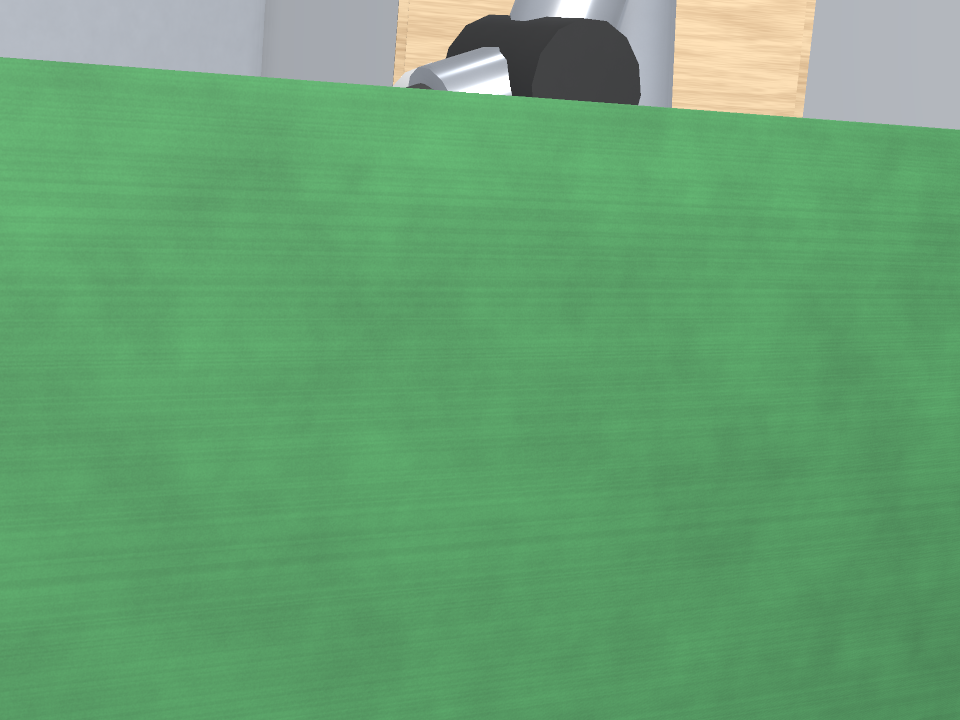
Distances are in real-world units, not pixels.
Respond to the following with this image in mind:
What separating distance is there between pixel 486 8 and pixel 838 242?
691 mm

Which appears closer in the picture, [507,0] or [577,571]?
[577,571]

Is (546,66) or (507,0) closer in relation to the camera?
(546,66)

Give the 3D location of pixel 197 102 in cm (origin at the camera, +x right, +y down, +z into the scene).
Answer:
(-9.9, -9.0, 58.2)

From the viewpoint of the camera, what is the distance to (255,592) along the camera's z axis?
0.63 m

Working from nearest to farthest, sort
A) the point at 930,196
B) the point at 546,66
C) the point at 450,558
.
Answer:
the point at 450,558, the point at 930,196, the point at 546,66

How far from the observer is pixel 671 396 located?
71.4cm

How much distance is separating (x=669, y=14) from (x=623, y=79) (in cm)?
9.8

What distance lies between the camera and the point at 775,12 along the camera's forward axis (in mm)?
1389

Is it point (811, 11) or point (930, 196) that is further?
point (811, 11)

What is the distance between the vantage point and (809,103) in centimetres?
468.0

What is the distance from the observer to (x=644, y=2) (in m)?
0.99

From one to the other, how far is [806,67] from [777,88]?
31 mm

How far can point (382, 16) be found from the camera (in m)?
5.50

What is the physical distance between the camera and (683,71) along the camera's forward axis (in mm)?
1393

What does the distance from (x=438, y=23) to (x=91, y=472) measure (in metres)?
0.86

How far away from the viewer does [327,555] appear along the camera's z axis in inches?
25.32

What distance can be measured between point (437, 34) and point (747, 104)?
26.8cm

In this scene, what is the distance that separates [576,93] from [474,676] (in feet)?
1.19

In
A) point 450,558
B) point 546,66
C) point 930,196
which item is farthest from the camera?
point 546,66

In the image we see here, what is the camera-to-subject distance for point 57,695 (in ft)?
1.96

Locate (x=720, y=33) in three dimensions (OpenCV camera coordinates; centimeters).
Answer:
(20.1, -27.3, 139.0)

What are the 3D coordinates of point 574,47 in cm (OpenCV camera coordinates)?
(5.2, -17.1, 90.7)
